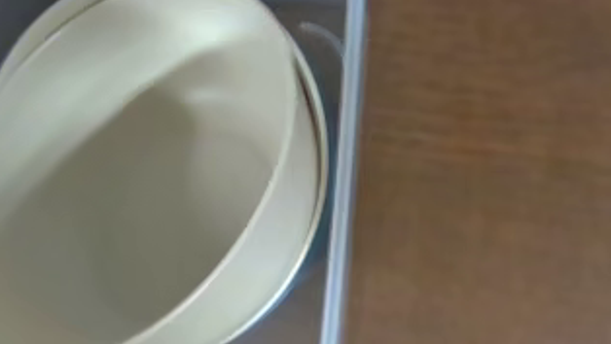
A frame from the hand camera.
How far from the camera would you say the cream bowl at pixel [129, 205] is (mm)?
The cream bowl at pixel [129, 205] sits about 321 millimeters away.
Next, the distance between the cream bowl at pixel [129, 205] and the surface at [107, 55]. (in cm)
Best guess: 7.8 centimeters.
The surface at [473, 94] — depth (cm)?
Looks like 31.4 centimeters.
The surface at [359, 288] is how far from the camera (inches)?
The surface at [359, 288] sits about 12.6 inches away.
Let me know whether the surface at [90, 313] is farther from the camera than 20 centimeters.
yes
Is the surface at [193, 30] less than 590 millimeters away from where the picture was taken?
yes
